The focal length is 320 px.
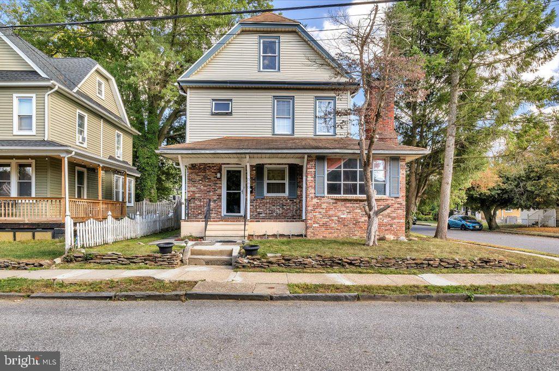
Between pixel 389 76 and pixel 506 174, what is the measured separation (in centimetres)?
2223

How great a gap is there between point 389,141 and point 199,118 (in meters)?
8.57

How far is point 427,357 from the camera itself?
12.3 feet

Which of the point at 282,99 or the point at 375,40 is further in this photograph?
the point at 282,99

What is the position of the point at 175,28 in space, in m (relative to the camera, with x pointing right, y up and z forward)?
(-8.03, 12.16, 24.53)

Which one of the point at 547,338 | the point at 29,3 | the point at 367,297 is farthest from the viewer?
the point at 29,3

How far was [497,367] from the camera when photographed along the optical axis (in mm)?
3527

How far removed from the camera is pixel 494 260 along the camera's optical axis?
27.8 ft

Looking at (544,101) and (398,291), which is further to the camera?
(544,101)

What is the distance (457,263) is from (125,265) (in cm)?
874

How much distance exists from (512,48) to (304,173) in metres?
10.2

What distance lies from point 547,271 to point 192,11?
26.7m

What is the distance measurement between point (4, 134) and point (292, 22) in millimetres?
13690

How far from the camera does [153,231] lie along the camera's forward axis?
1628 cm

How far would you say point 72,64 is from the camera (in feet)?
60.5

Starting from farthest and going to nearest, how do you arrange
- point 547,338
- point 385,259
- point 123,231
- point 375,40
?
point 123,231 → point 375,40 → point 385,259 → point 547,338

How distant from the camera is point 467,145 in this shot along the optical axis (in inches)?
598

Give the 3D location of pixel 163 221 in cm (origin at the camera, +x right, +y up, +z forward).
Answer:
(-649, -201, 1777)

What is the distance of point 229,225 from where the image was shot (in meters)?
12.8

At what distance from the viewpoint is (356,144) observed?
42.5 feet

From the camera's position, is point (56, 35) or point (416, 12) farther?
point (56, 35)

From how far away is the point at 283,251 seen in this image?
30.5 ft

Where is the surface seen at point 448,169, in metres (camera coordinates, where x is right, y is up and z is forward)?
(7.52, 0.69, 14.07)
